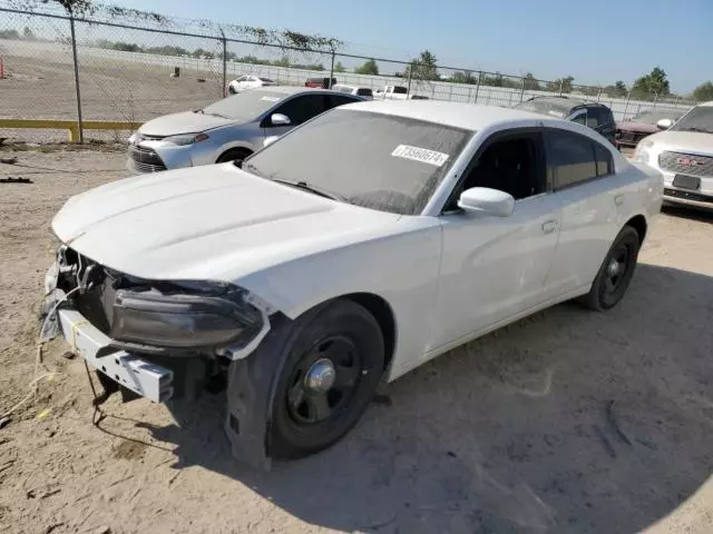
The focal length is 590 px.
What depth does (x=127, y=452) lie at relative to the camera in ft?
9.23

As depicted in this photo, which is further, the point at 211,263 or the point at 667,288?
the point at 667,288

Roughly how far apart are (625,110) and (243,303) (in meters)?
31.1

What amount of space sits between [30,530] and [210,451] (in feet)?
2.64

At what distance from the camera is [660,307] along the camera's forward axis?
539cm

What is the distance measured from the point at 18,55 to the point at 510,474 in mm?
23703

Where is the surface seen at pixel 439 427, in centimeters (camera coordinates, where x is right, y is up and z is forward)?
(46, -89, 324)

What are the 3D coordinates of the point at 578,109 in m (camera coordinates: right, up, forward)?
(4.80, 3.41, 12.72)

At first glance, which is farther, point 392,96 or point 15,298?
point 392,96

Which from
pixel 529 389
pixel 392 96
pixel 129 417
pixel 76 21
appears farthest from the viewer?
pixel 392 96

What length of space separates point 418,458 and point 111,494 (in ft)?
4.70

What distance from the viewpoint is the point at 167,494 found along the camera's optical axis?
2.58 meters

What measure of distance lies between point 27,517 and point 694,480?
3.16 metres

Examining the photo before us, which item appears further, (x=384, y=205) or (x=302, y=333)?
(x=384, y=205)

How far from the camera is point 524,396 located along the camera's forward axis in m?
3.66

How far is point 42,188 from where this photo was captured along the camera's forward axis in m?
7.62

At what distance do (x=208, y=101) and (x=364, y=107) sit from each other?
85.4 ft

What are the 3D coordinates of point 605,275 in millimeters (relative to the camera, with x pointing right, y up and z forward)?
(2108, -71, 4984)

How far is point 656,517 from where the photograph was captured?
9.05 feet

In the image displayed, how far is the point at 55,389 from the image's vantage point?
127 inches

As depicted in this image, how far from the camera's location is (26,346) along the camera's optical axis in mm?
3617

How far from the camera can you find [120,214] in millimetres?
2967

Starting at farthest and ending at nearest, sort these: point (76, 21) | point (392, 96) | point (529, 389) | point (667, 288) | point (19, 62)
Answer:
1. point (19, 62)
2. point (392, 96)
3. point (76, 21)
4. point (667, 288)
5. point (529, 389)
